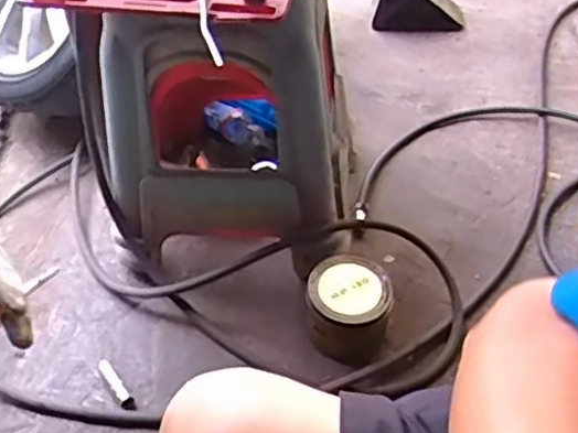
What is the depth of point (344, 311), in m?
1.026
